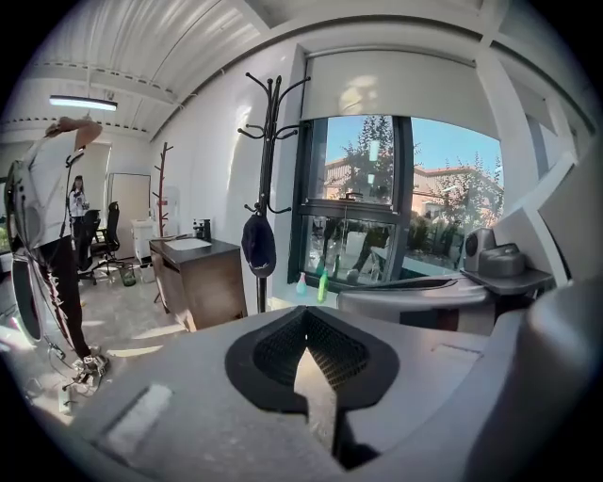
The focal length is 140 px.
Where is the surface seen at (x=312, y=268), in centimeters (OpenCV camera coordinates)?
(7.9, 25.7, 117.5)

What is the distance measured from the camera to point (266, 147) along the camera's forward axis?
533 mm

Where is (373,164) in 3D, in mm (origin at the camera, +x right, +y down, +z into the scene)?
(485, -510, 854)

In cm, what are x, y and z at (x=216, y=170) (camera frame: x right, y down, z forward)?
(-73.9, -57.7, 103.7)

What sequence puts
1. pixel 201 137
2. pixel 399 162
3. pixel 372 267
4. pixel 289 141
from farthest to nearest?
pixel 201 137
pixel 372 267
pixel 289 141
pixel 399 162

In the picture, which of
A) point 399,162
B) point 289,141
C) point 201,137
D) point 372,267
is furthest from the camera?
point 201,137

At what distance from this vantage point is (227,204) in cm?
101.1

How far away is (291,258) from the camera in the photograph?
111.8 centimetres

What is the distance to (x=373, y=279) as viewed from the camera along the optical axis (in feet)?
3.217

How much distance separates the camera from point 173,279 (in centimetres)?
66.7

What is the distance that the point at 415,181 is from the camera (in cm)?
70.6

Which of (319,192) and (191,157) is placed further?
(191,157)

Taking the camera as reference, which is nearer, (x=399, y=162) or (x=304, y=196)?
(x=399, y=162)

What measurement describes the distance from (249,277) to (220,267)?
0.802 feet

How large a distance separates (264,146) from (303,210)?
0.587 metres

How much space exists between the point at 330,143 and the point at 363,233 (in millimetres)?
724

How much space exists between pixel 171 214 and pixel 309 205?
1.724 m

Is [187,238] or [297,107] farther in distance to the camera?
[187,238]

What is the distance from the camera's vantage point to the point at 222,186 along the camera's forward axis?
3.335 feet

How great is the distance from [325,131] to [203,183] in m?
1.174

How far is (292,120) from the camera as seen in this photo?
2.720 feet

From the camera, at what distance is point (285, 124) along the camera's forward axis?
770 millimetres

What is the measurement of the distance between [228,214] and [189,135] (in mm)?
1344
